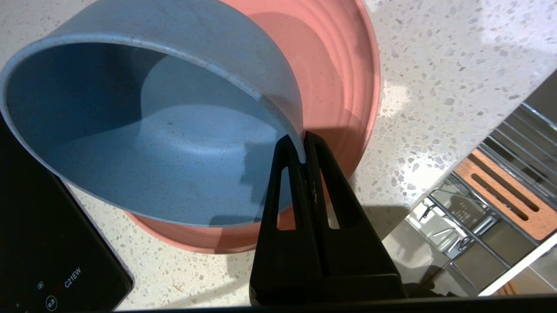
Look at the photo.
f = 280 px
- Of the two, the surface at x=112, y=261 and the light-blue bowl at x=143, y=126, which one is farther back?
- the surface at x=112, y=261
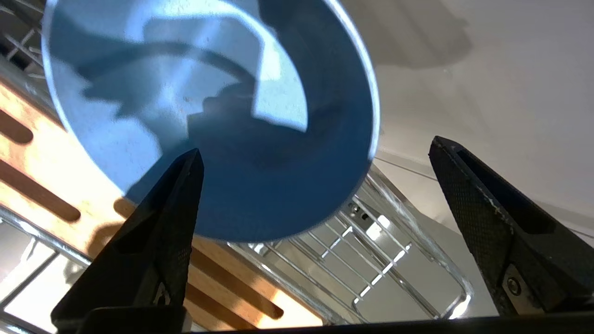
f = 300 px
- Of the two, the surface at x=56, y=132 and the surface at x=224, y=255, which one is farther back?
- the surface at x=224, y=255
